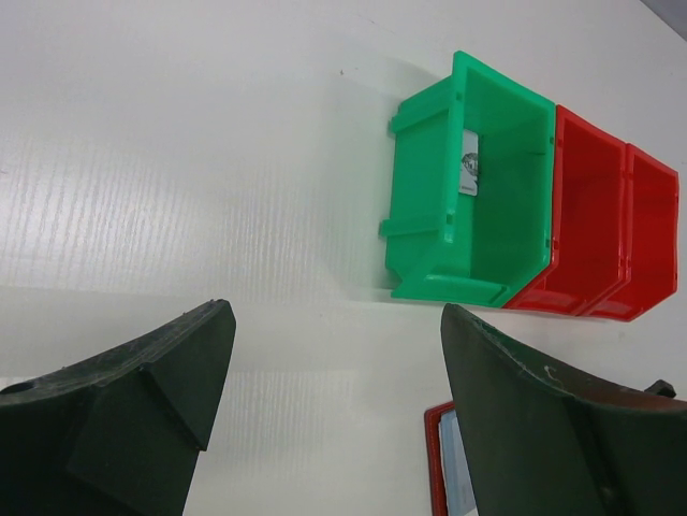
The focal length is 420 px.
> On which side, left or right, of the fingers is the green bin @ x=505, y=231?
right
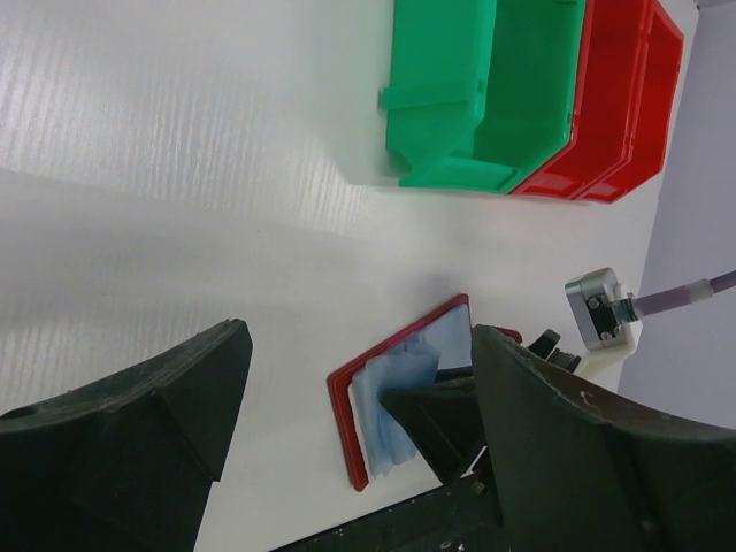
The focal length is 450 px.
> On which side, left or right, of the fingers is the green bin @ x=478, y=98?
right
